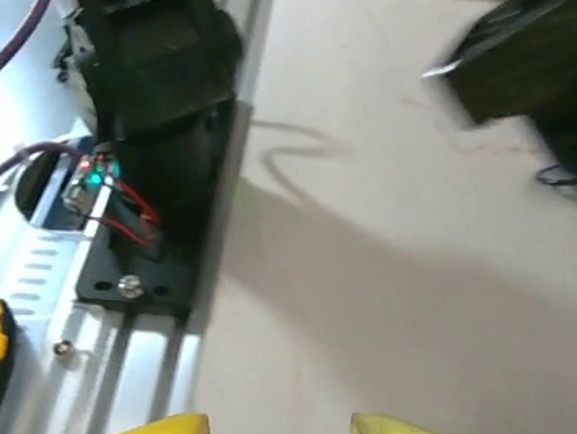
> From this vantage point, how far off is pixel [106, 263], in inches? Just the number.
14.9
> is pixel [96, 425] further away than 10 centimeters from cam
yep
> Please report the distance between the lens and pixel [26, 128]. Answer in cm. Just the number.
47.2
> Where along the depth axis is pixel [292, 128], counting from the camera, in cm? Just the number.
46.7
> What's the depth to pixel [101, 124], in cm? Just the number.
32.7
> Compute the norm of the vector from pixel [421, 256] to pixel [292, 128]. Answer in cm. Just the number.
14.1
